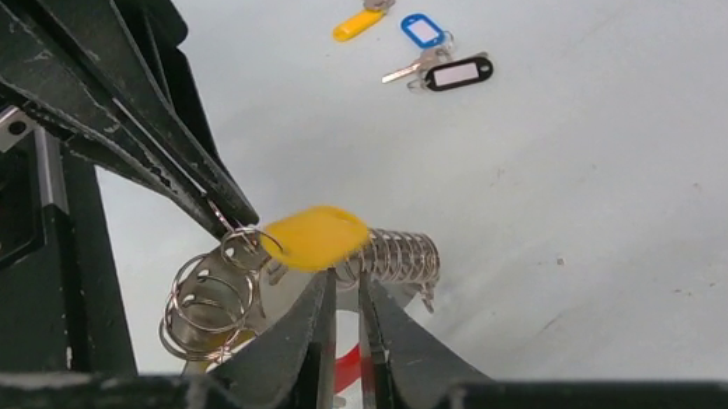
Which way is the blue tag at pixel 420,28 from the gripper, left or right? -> Right for the blue tag at pixel 420,28.
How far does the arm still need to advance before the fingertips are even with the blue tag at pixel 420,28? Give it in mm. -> Still 310mm.
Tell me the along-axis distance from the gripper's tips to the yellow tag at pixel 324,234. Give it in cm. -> Around 2.6cm forward.
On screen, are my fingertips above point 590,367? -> Yes.
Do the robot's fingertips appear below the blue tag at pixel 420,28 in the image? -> Yes.
